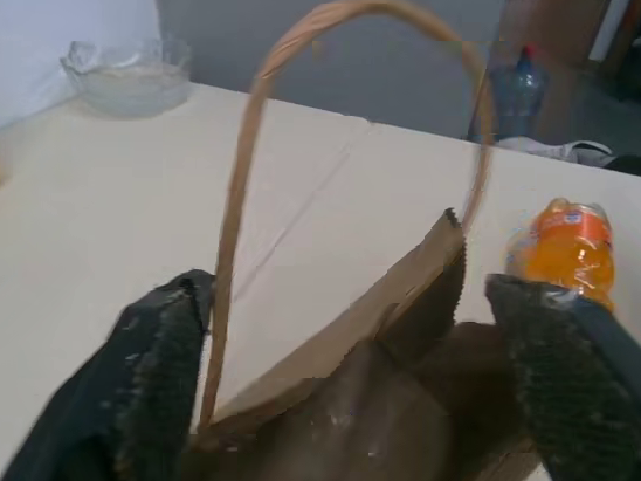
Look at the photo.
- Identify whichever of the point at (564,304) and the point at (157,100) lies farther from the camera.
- The point at (157,100)
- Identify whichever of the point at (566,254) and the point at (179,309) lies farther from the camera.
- The point at (566,254)
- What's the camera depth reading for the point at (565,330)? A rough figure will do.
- 76mm
